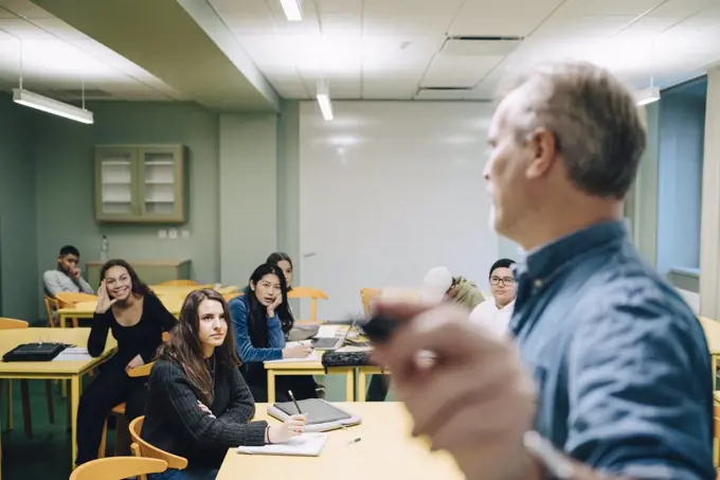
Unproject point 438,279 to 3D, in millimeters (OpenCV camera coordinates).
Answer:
(96, 48, 720)

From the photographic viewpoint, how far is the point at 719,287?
5406 millimetres

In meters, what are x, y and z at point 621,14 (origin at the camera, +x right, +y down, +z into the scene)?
(1.76, -1.52, 4.00)

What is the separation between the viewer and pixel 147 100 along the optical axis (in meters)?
7.41

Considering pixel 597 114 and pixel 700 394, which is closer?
pixel 700 394

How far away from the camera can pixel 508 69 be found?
2.04 feet

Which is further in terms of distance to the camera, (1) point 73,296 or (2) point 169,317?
(1) point 73,296

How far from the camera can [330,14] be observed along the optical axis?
3996mm

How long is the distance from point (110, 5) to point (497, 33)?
2697mm

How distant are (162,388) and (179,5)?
80.3 inches

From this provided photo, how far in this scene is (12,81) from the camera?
20.7ft

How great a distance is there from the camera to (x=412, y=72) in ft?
19.0

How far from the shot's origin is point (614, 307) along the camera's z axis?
468 millimetres

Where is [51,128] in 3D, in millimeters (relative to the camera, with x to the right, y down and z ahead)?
(-3904, -1406, 7492)

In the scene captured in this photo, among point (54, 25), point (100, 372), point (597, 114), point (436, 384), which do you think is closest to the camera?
point (436, 384)

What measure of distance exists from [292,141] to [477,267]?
9.05 ft

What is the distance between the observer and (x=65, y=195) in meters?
7.56

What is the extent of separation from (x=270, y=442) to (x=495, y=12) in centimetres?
308

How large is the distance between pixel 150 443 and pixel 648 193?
6185 millimetres

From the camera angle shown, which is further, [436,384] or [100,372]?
[100,372]

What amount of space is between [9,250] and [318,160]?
3.81m

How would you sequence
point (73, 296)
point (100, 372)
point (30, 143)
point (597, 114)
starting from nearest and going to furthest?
point (597, 114) → point (100, 372) → point (73, 296) → point (30, 143)

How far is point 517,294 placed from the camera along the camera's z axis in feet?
2.21
